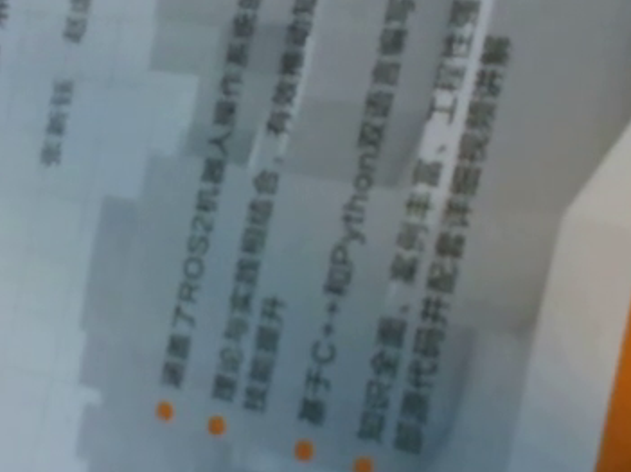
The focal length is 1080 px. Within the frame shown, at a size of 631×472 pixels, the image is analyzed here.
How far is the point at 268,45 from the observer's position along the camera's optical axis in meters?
0.148

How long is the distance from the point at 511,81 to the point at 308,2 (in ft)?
0.097

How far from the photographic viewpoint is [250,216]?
146 millimetres

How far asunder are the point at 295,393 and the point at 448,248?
0.027 metres

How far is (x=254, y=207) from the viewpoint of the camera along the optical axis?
0.146 meters

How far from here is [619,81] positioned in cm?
13.3

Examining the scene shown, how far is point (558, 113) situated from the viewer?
5.30 inches

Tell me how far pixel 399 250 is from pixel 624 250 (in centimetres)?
2.6

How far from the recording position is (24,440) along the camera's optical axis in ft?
0.500

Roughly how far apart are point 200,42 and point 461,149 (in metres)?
0.040

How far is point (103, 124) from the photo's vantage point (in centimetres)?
15.6

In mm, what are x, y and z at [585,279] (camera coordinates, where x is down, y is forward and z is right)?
(5, 131, 31)

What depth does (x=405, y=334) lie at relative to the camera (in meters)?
0.137

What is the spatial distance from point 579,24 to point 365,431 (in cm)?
5.6

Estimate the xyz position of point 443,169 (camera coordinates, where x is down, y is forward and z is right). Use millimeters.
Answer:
(-8, 138, 16)

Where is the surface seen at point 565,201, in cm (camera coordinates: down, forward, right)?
(-0.4, 13.3, 2.9)

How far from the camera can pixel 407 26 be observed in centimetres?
14.2

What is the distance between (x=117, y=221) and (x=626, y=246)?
2.66 inches
